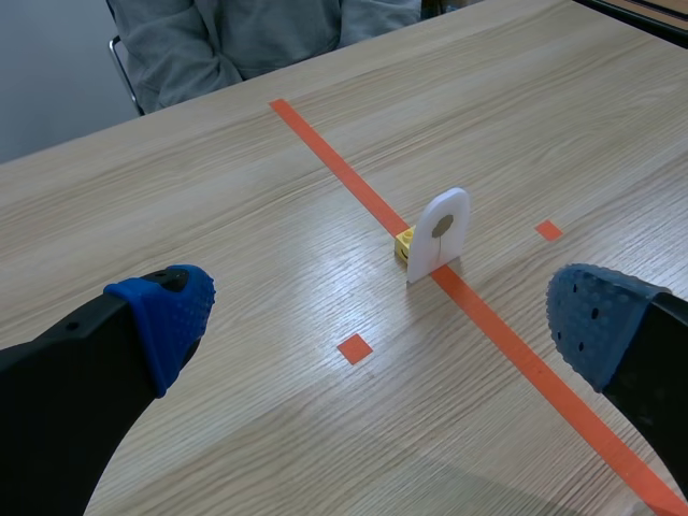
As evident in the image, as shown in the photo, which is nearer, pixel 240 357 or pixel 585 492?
pixel 585 492

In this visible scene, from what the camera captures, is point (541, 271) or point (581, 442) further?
point (541, 271)

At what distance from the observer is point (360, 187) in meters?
0.431

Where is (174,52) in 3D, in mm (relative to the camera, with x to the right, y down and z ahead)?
(-273, -338, 659)

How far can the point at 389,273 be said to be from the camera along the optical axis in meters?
0.369

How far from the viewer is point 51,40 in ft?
3.002

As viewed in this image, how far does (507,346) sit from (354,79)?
39.6 cm

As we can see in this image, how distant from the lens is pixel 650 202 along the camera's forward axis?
0.415m

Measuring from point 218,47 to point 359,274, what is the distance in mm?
554

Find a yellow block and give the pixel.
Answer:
[404, 245]

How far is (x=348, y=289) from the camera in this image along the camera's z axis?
36.0cm

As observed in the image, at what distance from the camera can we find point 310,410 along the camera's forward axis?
301 millimetres

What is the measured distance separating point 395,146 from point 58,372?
0.439m

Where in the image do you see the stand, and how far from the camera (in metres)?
(441, 231), 0.328 metres

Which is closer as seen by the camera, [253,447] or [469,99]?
[253,447]

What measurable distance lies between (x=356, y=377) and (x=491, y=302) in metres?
0.130

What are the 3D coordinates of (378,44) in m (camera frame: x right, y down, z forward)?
(0.044, -0.317, 0.600)

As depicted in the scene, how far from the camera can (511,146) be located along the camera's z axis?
467mm

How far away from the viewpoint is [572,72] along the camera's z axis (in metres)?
0.554
